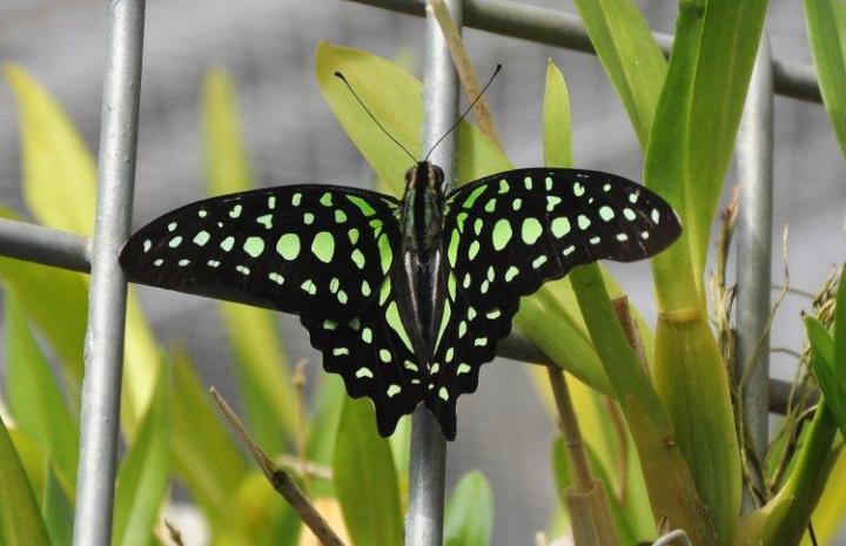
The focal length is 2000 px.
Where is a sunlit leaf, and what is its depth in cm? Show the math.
Location: (247, 319)
Endpoints: (212, 73), (275, 450)
Size in the image = √((275 - 212)² + (450 - 73)²) = 382 px
True size ≈ 8.0 cm
Depth = focal length × true size / size in the image = 2000 × 8.0 / 382 = 41.9 cm
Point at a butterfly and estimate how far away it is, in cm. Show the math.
Location: (402, 268)
Endpoints: (129, 277), (679, 230)
Size in the image = √((679 - 129)² + (277 - 230)²) = 552 px
True size ≈ 7.8 cm
Depth = focal length × true size / size in the image = 2000 × 7.8 / 552 = 28.3 cm
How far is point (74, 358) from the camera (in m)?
0.35
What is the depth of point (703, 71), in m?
0.27
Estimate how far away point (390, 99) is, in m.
0.30
